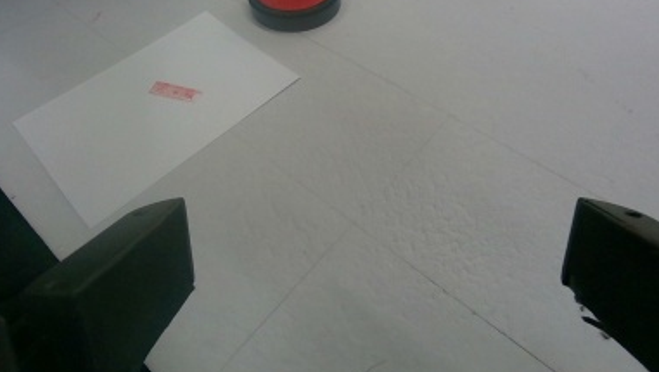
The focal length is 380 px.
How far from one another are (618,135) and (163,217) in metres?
0.241

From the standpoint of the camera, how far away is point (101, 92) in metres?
0.248

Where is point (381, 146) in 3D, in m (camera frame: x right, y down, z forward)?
(0.030, -0.023, 0.214)

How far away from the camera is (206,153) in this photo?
0.717ft

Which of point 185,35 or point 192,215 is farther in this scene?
point 185,35

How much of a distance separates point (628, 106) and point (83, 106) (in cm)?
33.8

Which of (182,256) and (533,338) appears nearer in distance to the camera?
(182,256)

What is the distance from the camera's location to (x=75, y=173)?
0.216 metres

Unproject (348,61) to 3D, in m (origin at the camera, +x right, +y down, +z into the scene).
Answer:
(0.013, -0.084, 0.252)

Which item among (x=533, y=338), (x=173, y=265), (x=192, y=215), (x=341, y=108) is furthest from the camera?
(x=341, y=108)

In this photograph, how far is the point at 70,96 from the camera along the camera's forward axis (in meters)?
0.249

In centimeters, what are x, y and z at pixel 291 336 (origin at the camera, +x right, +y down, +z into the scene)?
(-1.6, 6.6, 16.4)

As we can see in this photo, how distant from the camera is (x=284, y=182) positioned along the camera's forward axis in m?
0.205

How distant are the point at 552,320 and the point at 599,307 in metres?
0.095

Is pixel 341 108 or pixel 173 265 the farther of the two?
pixel 341 108

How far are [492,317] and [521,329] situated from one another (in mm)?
13

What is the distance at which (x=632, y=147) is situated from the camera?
0.204m

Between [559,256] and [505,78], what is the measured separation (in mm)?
120

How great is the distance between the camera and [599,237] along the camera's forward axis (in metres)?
0.078

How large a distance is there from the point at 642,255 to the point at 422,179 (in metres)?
0.134

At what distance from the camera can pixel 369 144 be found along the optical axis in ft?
0.706

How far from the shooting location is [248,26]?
0.276 meters

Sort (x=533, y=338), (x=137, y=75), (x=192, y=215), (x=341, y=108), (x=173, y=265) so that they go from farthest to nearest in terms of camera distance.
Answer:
1. (x=137, y=75)
2. (x=341, y=108)
3. (x=192, y=215)
4. (x=533, y=338)
5. (x=173, y=265)
